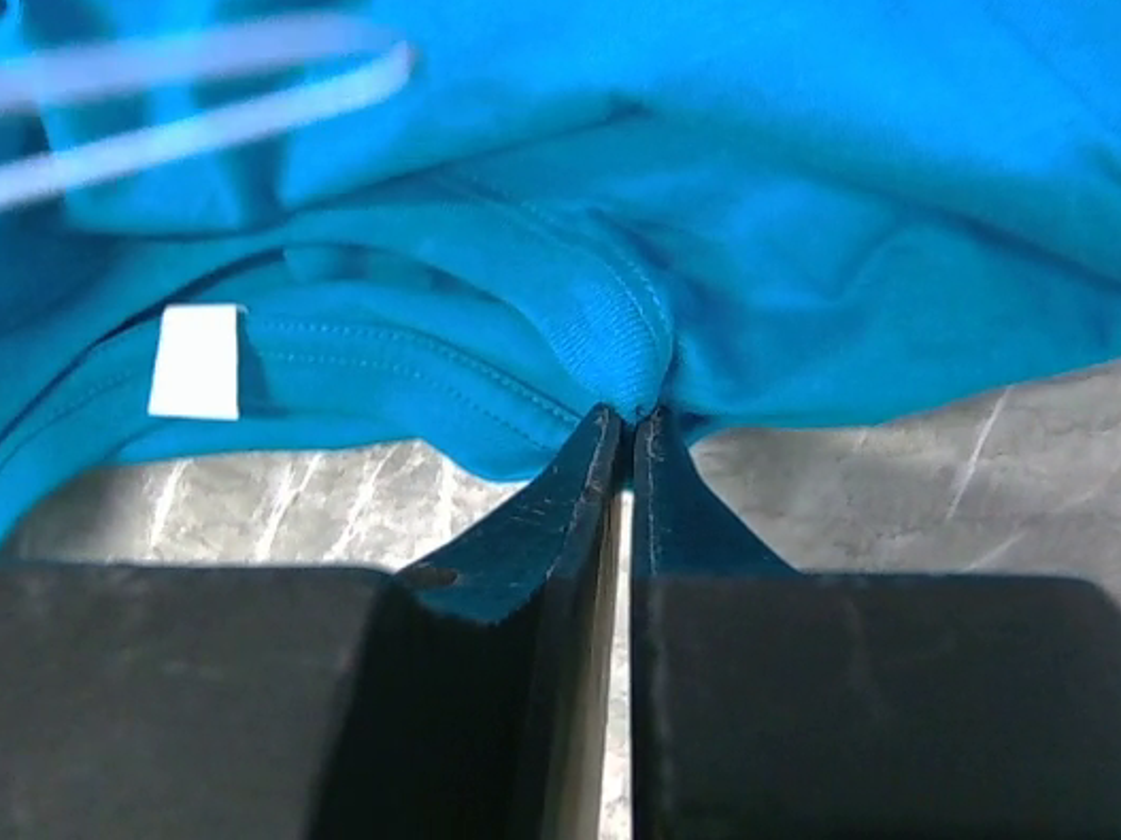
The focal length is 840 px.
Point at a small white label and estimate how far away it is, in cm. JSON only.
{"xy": [198, 339], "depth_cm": 18.3}
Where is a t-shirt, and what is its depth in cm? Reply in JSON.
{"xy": [794, 122], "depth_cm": 11.8}
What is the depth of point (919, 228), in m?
0.146
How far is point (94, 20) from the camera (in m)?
0.160
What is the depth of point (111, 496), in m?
0.211
